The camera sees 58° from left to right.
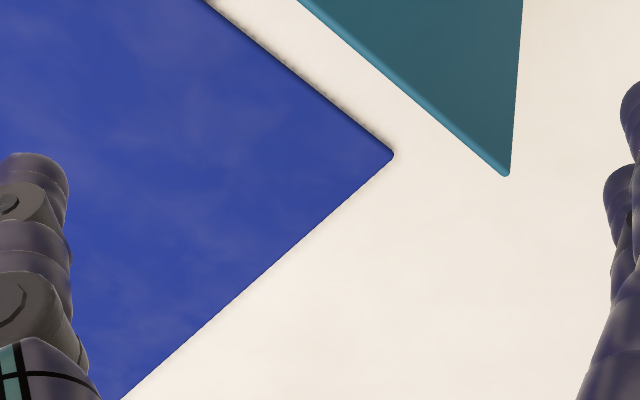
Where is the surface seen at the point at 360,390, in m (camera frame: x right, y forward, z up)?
(0.036, 0.516, -0.169)

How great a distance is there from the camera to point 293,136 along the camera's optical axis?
0.352 metres

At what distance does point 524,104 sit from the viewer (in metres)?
0.344

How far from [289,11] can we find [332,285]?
209mm

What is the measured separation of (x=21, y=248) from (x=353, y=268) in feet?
1.184

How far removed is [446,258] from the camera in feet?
1.375

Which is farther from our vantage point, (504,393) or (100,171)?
(504,393)

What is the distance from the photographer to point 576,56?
0.325 m

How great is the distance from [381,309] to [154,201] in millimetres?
191

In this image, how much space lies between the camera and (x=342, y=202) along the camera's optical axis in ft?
1.254

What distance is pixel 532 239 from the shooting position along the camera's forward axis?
406mm

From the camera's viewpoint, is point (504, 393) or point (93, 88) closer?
point (93, 88)

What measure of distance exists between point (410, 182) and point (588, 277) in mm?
160

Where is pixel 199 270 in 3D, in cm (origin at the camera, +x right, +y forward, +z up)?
(-8.7, 42.2, -5.1)

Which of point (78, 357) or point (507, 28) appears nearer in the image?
point (78, 357)

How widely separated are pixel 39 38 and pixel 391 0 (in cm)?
23.3

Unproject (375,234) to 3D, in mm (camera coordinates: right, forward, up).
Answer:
(39, 407, -24)

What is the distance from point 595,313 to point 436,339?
0.403 feet

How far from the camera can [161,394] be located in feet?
1.734

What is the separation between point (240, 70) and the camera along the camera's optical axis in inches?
12.88

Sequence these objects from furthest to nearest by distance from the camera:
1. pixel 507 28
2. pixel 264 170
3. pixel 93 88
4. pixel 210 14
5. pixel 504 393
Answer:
pixel 504 393, pixel 264 170, pixel 93 88, pixel 210 14, pixel 507 28

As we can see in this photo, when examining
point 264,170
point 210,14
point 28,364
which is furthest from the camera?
point 264,170

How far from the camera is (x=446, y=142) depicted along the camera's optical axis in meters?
0.361
